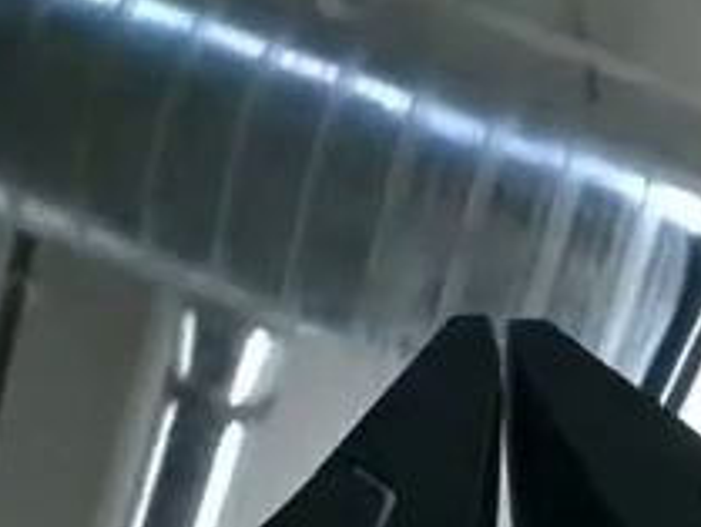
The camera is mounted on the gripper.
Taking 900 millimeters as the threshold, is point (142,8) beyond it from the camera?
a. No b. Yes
b
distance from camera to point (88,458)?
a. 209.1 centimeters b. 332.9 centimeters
a
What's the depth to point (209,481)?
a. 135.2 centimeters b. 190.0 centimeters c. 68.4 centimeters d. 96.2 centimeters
b
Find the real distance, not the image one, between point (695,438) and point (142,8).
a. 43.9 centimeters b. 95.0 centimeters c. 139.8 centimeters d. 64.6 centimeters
c
